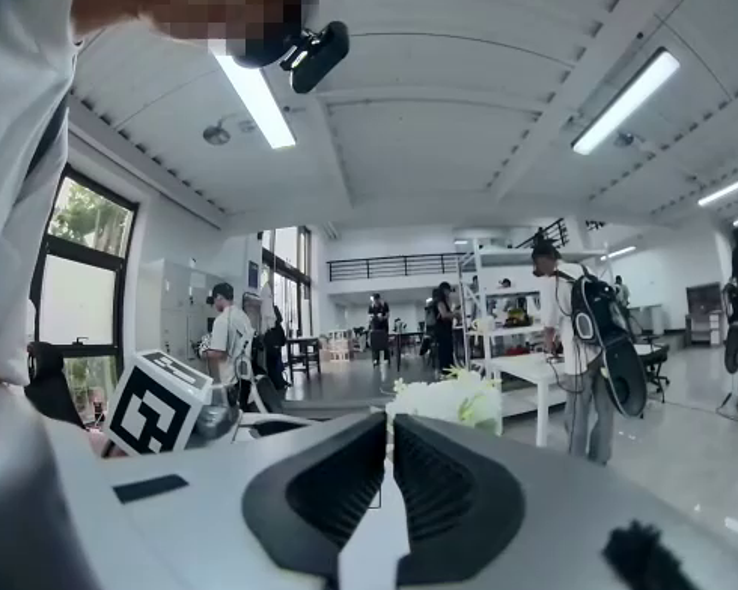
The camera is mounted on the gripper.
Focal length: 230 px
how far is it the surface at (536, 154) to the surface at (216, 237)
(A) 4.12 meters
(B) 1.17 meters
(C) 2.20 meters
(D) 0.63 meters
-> A
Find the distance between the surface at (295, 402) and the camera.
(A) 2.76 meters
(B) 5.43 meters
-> A
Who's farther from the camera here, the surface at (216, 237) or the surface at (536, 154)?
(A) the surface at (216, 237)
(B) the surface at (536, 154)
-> A
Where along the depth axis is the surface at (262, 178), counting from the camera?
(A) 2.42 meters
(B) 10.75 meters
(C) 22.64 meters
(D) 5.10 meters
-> A
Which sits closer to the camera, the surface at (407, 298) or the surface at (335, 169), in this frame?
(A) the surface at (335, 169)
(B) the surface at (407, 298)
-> A
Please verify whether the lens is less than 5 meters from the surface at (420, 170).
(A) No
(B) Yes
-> B
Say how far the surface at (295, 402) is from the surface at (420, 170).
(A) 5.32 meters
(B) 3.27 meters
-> B
